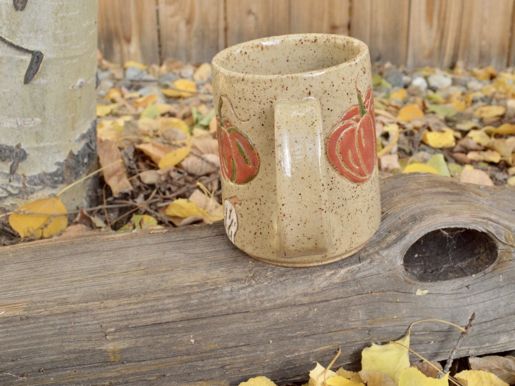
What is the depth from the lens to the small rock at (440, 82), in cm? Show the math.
Opposite edges: (426, 80), (451, 80)
Actual span across the view: about 2.5 cm
Span in the image = 451 - 426 = 25 px
Focal length: about 1200 px
Depth = focal length * actual span / span in the image = 1200 * 2.5 / 25 = 120.0 cm
